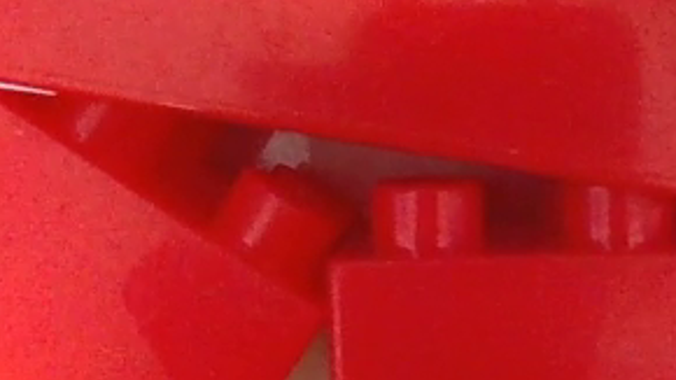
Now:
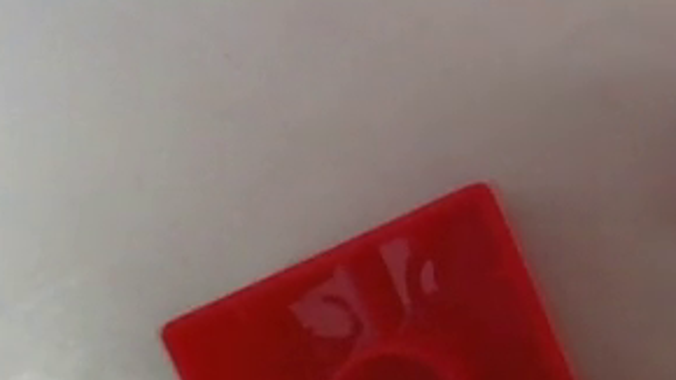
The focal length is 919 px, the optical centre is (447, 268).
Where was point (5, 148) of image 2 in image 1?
out of view
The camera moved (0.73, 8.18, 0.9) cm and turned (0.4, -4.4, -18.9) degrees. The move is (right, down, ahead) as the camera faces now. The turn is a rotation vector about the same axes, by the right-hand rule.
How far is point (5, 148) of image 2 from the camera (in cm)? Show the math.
Match in image 1: out of view, so can't triangulate
Estimated depth ~ 10.4 cm
